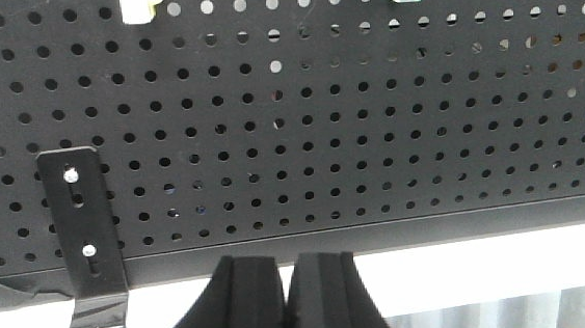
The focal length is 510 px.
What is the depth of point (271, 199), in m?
0.292
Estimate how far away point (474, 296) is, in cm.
31.4
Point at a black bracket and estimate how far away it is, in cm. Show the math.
Pixel: (70, 171)
Edge pixels: (68, 272), (122, 262)
Size in the image = sqrt((122 - 68)^2 + (272 - 262)^2) = 55 px
Actual size ≈ 3.0 cm
Depth = focal length * actual size / size in the image = 510 * 3.0 / 55 = 27.8 cm
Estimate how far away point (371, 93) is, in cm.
27.7
